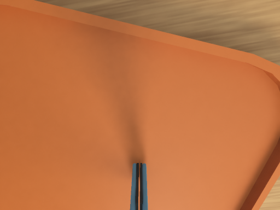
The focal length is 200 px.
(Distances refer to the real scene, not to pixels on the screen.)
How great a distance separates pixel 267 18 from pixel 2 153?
212mm

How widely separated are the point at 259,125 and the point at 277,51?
54mm

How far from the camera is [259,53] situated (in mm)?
129

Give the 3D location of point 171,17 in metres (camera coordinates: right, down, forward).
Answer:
(0.020, -0.055, 0.122)

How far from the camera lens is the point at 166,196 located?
17.1cm

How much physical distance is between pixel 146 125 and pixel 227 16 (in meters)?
0.089

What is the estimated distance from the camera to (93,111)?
142 millimetres

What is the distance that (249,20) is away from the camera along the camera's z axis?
4.80 inches

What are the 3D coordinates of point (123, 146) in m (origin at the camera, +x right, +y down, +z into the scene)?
(-0.013, 0.033, 0.153)

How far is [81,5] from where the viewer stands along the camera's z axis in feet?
0.392

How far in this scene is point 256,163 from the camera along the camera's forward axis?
0.158m

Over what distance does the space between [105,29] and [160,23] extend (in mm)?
35

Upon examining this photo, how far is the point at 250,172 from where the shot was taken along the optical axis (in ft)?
0.528

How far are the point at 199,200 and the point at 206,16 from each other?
14.9 cm

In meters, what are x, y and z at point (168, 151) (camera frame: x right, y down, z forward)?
(0.022, 0.036, 0.154)

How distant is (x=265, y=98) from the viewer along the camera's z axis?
0.137 metres

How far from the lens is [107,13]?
0.121 m
